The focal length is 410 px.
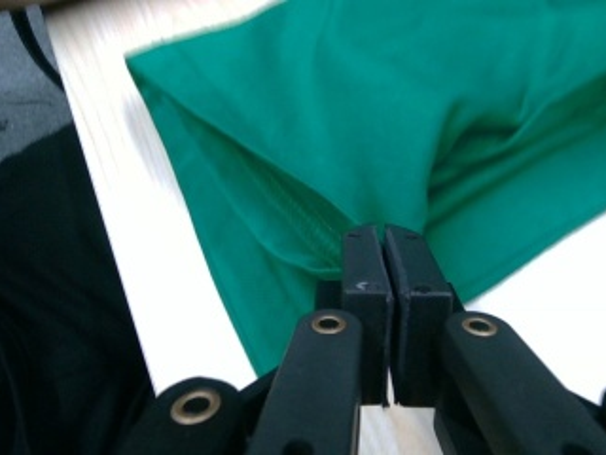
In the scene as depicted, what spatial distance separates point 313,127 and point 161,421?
13.8cm

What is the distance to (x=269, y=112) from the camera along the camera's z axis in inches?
7.13

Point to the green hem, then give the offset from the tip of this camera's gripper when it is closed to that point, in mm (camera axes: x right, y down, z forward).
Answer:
[317, 228], offset (-13, -6, 49)

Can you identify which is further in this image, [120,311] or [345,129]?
[120,311]

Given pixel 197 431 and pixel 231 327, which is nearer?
pixel 197 431

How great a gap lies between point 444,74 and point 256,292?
4.93 inches

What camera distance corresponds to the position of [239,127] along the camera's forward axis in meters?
0.18

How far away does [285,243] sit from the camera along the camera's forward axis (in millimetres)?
160

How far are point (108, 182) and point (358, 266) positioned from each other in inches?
5.80

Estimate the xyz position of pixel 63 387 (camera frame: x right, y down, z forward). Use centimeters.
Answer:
(-14.6, 9.8, 26.4)

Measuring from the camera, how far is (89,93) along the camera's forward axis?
223 mm

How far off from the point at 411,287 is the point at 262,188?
10.9 centimetres

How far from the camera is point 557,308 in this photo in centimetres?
13.5

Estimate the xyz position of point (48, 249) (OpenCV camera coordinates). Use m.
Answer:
(-0.174, 0.015, 0.297)

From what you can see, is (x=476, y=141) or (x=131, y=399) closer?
(x=476, y=141)

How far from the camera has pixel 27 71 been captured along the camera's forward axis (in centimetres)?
135.0

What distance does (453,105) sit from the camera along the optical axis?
6.55 inches

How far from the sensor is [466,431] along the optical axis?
64 mm
